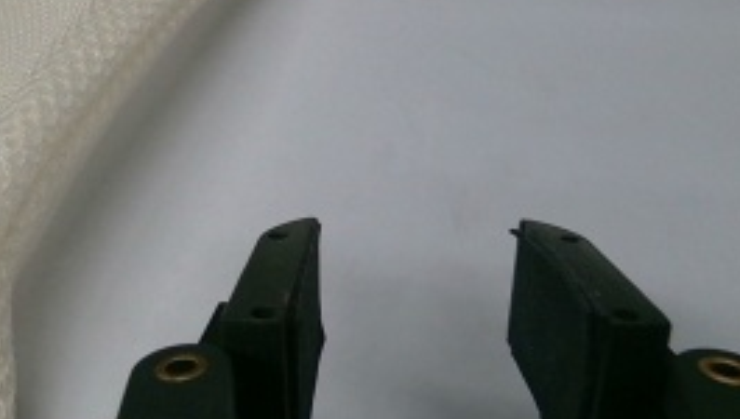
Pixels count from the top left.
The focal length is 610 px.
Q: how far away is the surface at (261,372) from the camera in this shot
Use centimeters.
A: 7.3 centimeters
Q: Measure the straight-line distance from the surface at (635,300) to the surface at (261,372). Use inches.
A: 1.9 inches
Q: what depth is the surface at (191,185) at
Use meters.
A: 0.179 meters
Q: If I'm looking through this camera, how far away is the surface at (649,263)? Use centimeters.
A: 14.0 centimeters
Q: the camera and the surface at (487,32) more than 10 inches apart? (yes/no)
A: No
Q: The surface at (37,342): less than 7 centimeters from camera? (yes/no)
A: No
